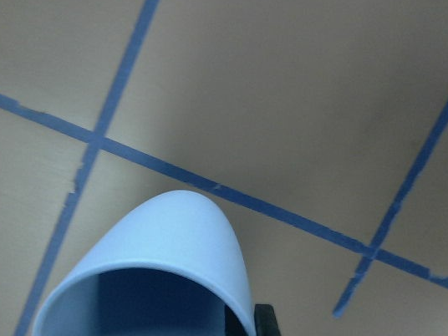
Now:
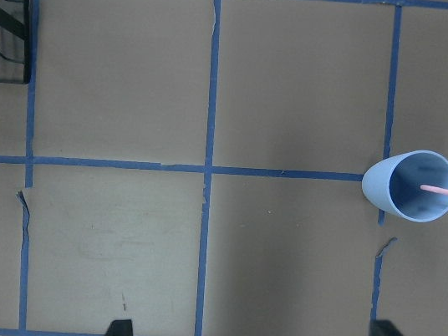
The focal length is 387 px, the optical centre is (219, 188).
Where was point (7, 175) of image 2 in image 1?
out of view
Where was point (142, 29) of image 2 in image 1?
out of view
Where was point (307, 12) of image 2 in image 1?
out of view
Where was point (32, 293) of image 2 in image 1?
out of view
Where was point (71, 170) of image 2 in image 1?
out of view
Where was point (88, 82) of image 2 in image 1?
out of view
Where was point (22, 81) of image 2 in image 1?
out of view
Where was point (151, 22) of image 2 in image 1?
out of view
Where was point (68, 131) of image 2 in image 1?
out of view
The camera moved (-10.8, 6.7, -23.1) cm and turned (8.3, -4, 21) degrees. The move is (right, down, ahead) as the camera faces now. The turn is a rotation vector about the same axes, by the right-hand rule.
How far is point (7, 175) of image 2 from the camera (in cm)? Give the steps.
Match in image 1: out of view, so can't triangulate
Estimated depth ≈ 52.2 cm
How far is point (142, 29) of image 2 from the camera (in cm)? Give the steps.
Match in image 1: out of view, so can't triangulate
Estimated depth ≈ 51.6 cm
